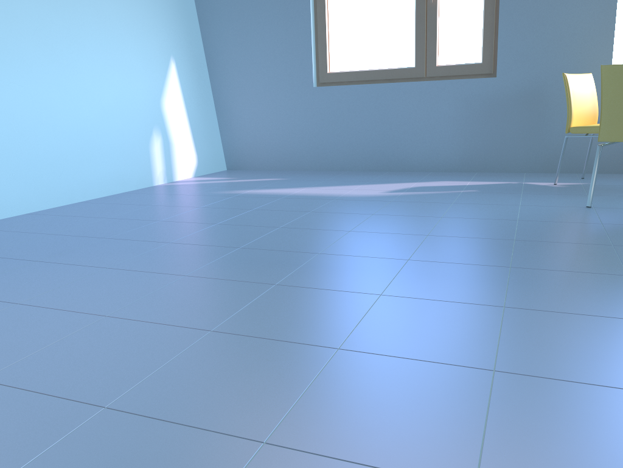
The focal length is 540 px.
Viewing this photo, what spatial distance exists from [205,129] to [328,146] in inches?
44.2

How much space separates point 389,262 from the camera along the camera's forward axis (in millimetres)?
1956

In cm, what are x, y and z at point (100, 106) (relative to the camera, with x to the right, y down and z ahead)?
(-144, -87, 369)

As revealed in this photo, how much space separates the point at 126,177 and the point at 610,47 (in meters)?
3.53

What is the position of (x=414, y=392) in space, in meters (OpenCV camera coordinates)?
(0.21, 0.32, 1.08)

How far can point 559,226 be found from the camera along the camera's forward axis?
2.40 m

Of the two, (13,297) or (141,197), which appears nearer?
(13,297)

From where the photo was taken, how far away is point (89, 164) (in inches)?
143

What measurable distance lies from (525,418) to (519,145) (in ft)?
11.4

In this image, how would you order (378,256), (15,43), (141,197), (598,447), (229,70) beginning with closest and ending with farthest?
(598,447) < (378,256) < (15,43) < (141,197) < (229,70)

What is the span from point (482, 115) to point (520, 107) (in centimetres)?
27

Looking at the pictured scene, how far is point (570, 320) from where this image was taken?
1394mm

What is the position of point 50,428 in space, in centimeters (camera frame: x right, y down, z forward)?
(-49, 36, 101)

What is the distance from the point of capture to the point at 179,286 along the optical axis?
178 cm

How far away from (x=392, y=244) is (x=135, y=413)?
1.38 m

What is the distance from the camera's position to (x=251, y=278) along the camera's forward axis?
6.03 ft

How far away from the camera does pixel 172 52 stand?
446cm

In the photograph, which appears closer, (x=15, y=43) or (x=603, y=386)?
(x=603, y=386)

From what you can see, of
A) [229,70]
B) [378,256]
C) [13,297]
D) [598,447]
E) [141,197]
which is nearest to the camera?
[598,447]

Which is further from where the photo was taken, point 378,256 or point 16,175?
point 16,175

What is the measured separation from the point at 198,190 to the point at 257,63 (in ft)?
4.90

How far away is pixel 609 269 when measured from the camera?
5.88 ft

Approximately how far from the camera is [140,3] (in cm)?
415
